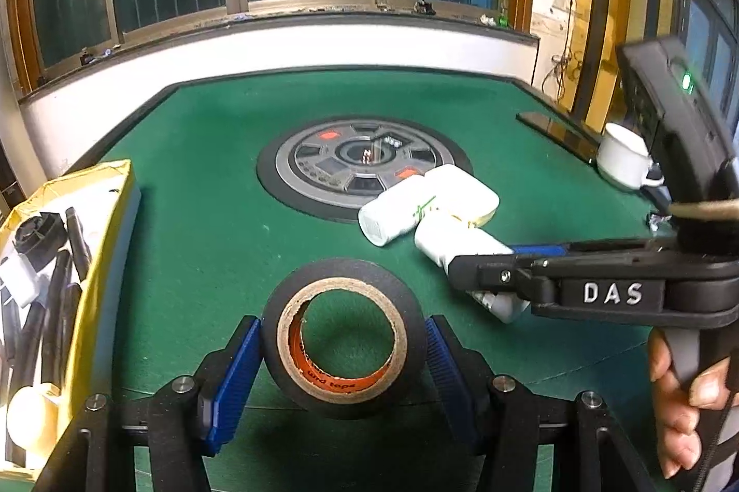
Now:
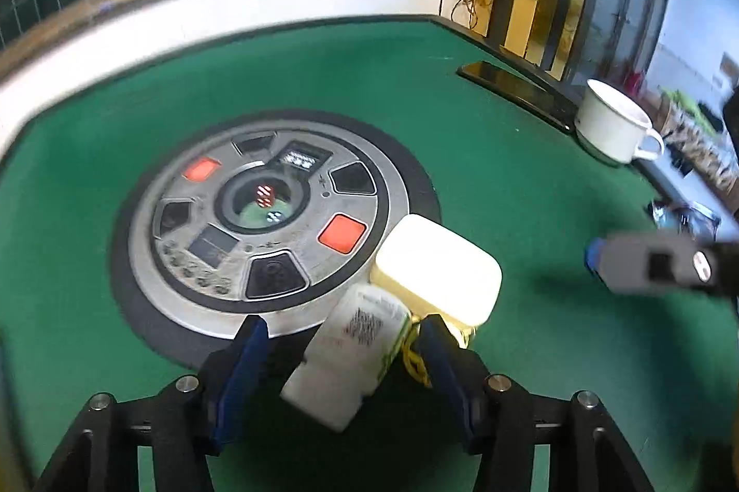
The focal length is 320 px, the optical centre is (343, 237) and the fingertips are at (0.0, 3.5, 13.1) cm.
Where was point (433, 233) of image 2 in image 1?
[460, 174]
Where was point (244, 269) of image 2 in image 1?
[349, 178]
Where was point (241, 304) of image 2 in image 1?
[343, 191]
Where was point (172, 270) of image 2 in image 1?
[303, 172]
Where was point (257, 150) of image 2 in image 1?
[367, 131]
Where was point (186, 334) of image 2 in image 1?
[306, 199]
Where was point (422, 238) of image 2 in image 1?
[452, 175]
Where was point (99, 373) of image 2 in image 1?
[234, 214]
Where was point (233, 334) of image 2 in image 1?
[335, 201]
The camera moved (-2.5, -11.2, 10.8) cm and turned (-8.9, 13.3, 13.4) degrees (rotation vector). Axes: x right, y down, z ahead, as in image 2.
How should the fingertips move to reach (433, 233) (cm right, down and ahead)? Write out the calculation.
Match in image 1: (460, 174)
Lens distortion: too large to triangulate
Estimated depth ≈ 16.3 cm
Right of the camera = (x − centre x) × depth / focal length = (433 − 343) × 16.3 / 320 = 4.6 cm
Down from the camera = (y − centre y) × depth / focal length = (233 − 237) × 16.3 / 320 = -0.2 cm
From the fingertips = (right, down, depth) − fingertips = (4.6, -0.2, 16.3) − (0.0, 3.5, 13.1) = (4.6, -3.7, 3.2) cm
Would the fingertips close on that exact spot? no
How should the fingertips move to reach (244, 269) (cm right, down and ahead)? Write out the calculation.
Match in image 1: (349, 178)
Lens distortion: small
With the camera's turn undone = (349, 178) rotated by (8.9, -13.3, -13.4) degrees = (252, 132)
Parallax in y = 132 − 269 = -137 px
Pixels from centre = 132 − 237 = -105 px
Depth = (focal length × move down − pixels from centre × move ahead) / parallax = (320 × (-11.2) − (-105) × 10.8) / (-137) = (-3584 − (-1134)) / (-137) = -2450 / (-137) = 17.9 cm
Right of the camera ≈ -5.7 cm
Down from the camera ≈ 1.8 cm
From the fingertips = (right, down, depth) − fingertips = (-5.7, 1.8, 17.9) − (0.0, 3.5, 13.1) = (-5.7, -1.7, 4.8) cm
Would the fingertips close on that exact spot? no
